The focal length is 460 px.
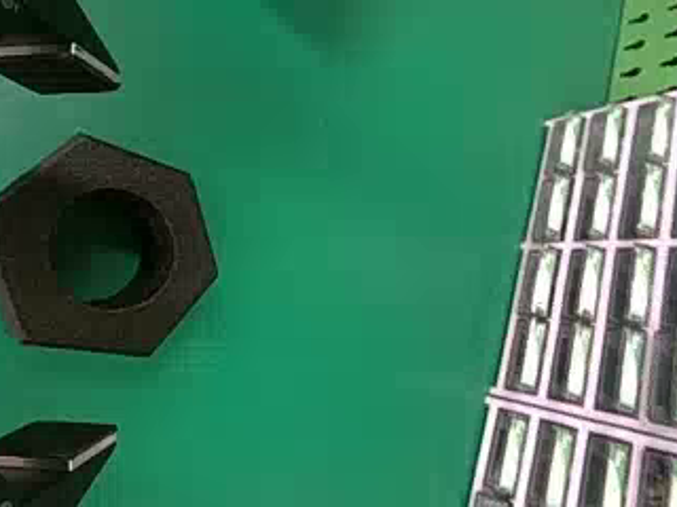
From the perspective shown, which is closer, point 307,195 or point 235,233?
point 235,233

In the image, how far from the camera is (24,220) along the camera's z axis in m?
0.168

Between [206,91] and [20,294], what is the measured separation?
0.507 feet

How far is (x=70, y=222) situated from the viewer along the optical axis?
22.0 cm

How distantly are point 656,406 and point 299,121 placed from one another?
0.349 metres

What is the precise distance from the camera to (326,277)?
12.82 inches

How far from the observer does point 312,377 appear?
1.037ft

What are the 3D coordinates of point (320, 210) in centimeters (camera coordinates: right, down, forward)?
(-1.3, -3.0, 32.2)

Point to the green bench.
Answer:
(343, 265)

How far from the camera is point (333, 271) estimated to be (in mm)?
330

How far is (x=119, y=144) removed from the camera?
0.236 metres

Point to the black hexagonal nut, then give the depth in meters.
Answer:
[17,248], 0.167 meters

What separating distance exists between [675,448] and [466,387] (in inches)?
6.43

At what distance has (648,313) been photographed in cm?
38.3

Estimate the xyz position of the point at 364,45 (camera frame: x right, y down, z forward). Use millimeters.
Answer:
(20, -161, 353)

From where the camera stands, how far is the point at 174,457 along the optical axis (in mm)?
253

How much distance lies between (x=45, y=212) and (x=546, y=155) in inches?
19.81

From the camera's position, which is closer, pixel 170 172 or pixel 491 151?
pixel 170 172

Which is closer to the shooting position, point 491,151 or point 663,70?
point 491,151
